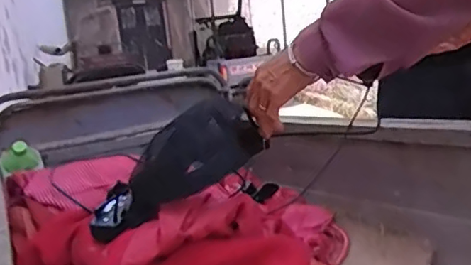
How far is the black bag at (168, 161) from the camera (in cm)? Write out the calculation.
Opposite edges: (89, 229), (255, 124)
Physical span ≈ 29.3 cm
Span in the image = sqrt((255 - 89)^2 + (229 - 124)^2) = 196 px
Focal length ≈ 570 px
Distance from the camera = focal length * physical span / span in the image = 570 * 29.3 / 196 = 85.2 cm
